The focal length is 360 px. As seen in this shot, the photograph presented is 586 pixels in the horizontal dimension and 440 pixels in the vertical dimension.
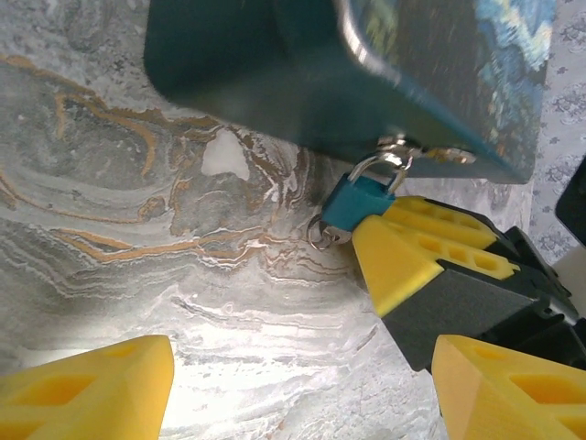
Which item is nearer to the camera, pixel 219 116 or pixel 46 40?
pixel 46 40

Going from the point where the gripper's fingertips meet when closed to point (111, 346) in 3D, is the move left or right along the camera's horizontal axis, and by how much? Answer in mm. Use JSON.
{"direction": "left", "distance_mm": 44}

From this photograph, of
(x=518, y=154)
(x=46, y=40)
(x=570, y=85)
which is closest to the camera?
(x=46, y=40)

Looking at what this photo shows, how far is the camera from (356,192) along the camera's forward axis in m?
0.149

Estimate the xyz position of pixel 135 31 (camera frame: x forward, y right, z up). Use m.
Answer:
(0.105, -0.048, 0.056)

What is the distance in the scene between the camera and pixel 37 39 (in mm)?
88

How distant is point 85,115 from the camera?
98 mm

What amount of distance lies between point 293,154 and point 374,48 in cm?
9.5

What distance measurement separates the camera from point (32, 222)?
0.091 meters

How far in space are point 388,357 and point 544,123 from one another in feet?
1.863

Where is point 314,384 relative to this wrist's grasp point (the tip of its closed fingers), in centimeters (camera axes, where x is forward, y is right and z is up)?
(9.3, 0.8, -5.0)

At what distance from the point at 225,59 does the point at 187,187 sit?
54 millimetres

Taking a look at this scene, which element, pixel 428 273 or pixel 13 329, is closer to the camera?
pixel 13 329

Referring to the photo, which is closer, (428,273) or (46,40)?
(46,40)

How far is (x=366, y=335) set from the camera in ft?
0.725

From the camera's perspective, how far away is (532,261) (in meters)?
0.166

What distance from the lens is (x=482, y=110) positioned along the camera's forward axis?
111 millimetres

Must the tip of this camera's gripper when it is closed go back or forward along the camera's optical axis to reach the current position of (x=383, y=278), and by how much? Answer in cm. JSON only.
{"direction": "forward", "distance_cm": 5.6}

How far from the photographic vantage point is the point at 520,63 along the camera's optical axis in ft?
0.453

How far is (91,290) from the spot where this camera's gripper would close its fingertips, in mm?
64

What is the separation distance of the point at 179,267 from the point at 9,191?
0.052 meters

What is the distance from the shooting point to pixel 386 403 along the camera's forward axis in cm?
25.0

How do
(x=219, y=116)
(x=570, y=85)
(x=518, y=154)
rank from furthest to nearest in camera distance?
1. (x=570, y=85)
2. (x=518, y=154)
3. (x=219, y=116)

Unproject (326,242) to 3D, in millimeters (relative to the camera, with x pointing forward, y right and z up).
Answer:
(182, 15, -11)

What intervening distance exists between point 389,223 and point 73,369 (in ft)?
0.400

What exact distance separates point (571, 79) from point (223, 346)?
710mm

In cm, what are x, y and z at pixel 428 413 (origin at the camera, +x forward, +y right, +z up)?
(31.2, 11.4, -16.9)
